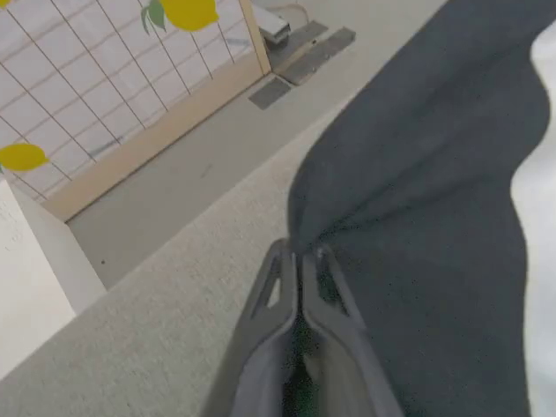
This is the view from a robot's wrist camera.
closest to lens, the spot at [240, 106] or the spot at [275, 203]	the spot at [275, 203]
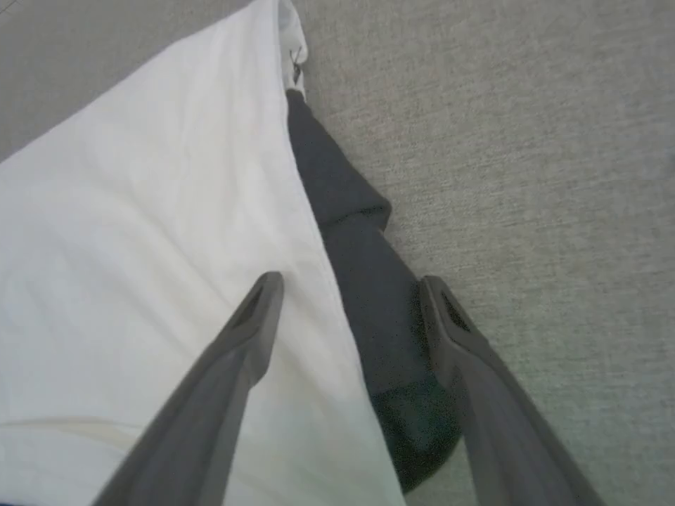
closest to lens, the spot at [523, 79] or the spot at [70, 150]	the spot at [523, 79]
